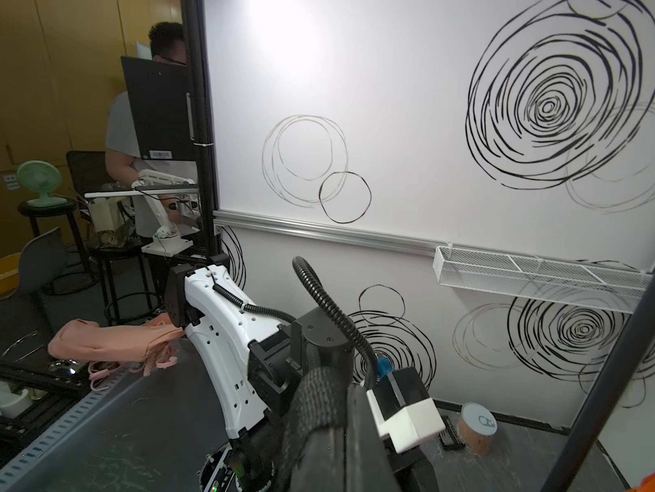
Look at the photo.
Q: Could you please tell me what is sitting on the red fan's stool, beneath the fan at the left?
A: The fan on the stool at the left is actually light green, not red.
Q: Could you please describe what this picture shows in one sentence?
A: A black and white robot arm stands in front of a white wall panel decorated with circular line patterns, with a pink cloth item on the table to the left and a person in the background.
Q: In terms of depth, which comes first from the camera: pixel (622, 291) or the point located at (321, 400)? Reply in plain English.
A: Of pixel (622, 291) and the point located at (321, 400), the lower depth value goes to the point located at (321, 400).
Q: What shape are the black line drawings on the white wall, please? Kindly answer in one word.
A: Circles
